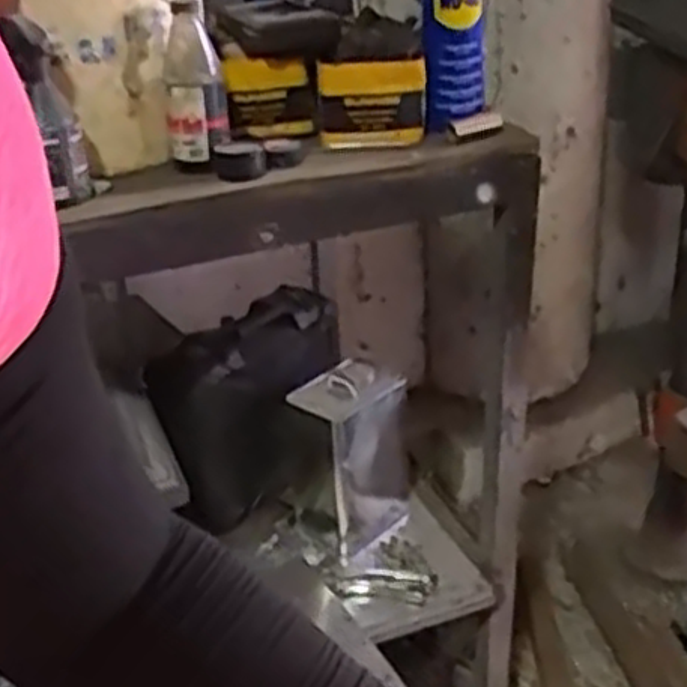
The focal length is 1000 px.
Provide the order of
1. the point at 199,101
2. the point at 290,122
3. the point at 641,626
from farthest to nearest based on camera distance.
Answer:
the point at 641,626
the point at 290,122
the point at 199,101

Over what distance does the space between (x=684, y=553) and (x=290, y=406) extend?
2.980 ft

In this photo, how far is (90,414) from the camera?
1.223 feet

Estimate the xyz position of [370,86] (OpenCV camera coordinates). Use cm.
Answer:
(2.9, -27.9, 108.0)

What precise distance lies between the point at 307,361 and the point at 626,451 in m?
1.160

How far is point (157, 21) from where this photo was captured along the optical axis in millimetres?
1013

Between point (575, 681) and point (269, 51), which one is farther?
point (575, 681)

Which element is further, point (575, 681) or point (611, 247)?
point (611, 247)

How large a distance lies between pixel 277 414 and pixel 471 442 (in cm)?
88.0

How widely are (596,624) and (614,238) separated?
1.053 meters

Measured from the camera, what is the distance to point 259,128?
1.134m

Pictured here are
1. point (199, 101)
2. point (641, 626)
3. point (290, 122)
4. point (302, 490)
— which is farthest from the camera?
point (641, 626)

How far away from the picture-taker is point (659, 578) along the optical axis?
6.141 feet

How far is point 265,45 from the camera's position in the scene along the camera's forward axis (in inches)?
43.79

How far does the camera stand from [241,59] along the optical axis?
1.143 meters

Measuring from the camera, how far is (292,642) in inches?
16.93

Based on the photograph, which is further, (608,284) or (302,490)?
(608,284)

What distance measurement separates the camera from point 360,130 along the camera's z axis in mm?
1100

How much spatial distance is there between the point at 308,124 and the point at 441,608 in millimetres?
693

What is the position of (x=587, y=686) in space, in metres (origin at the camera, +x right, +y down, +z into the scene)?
(0.443, 0.623, 1.809)

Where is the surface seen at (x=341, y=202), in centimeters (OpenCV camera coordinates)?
(-0.2, -15.3, 107.8)

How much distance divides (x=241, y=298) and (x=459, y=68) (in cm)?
112.8

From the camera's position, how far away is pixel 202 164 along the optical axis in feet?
3.418
